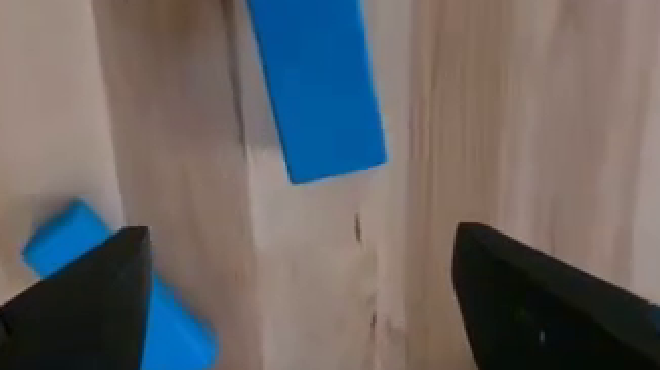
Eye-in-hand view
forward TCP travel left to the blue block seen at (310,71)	8.3 centimetres
